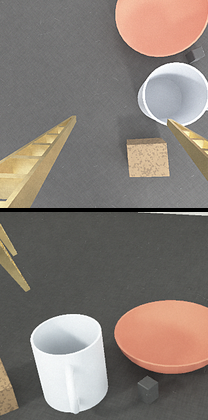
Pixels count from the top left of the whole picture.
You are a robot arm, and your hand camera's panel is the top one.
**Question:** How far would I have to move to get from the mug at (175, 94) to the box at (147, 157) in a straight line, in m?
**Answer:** 0.139 m

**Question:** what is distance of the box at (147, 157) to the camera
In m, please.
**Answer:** 0.247 m

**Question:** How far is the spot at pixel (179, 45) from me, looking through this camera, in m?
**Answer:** 0.260 m

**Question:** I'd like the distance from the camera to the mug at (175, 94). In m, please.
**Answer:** 0.276 m

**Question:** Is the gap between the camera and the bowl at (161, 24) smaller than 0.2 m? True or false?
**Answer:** false

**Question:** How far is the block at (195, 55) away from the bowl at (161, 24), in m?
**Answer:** 0.096 m

